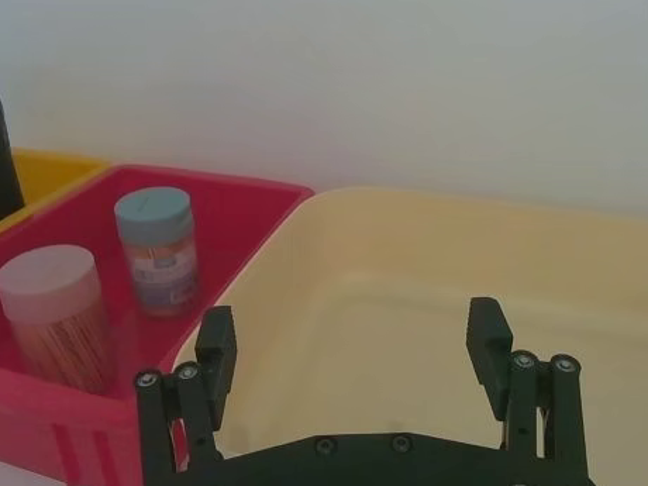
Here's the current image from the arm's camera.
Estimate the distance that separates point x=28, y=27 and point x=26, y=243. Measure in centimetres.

22.2 centimetres

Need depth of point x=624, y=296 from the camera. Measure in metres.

0.363 metres

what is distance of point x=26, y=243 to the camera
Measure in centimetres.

37.2 centimetres

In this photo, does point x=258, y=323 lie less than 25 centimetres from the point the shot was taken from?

No

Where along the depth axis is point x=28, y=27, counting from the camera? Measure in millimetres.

474 millimetres

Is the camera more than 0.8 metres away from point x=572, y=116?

No

